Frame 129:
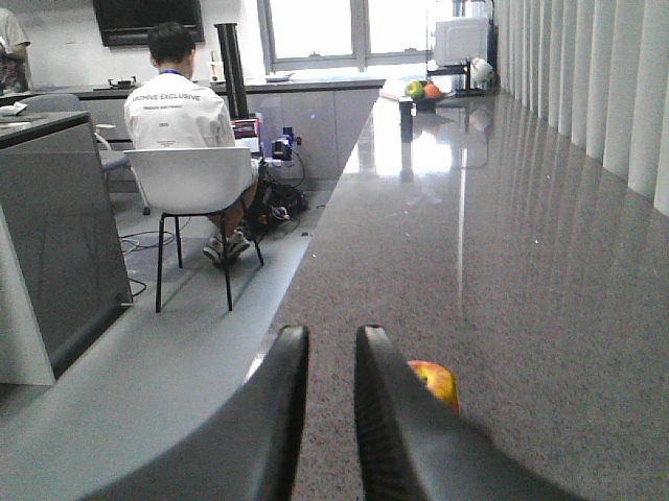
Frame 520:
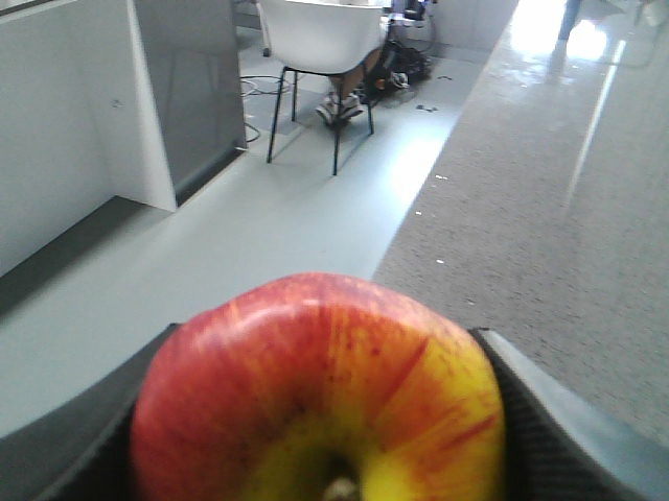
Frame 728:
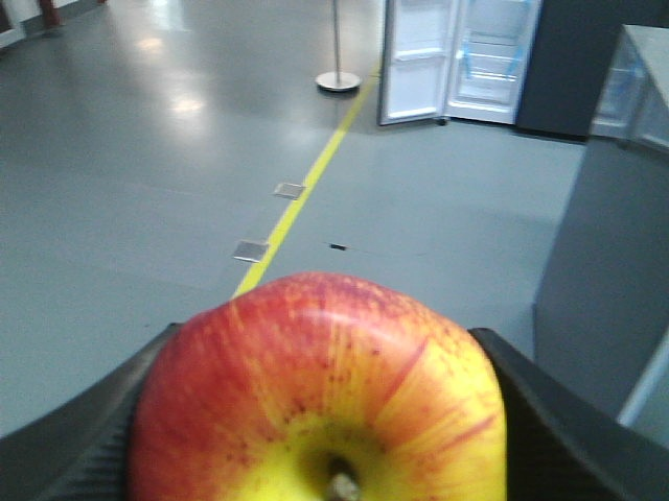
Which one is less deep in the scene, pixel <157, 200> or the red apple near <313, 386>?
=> The red apple near <313, 386>.
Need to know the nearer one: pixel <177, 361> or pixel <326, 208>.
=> Pixel <177, 361>.
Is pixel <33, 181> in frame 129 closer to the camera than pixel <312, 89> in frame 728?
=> Yep.
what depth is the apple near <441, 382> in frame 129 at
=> Approx. 46 cm.
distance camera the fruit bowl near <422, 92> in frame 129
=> Approx. 227 cm.
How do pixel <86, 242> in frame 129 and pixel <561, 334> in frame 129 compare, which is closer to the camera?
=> Pixel <561, 334> in frame 129.
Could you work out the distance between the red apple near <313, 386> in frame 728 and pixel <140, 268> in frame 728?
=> Approx. 191 cm.
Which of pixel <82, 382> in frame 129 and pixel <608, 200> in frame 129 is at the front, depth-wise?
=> Pixel <608, 200> in frame 129.
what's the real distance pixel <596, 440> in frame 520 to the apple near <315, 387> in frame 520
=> Approx. 4 cm.
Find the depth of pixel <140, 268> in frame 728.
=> Approx. 187 cm.
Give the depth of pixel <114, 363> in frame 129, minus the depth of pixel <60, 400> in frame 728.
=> 68 cm.
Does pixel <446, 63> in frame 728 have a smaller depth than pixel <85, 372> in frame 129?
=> Nope.
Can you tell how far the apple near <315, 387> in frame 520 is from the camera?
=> Approx. 8 cm.
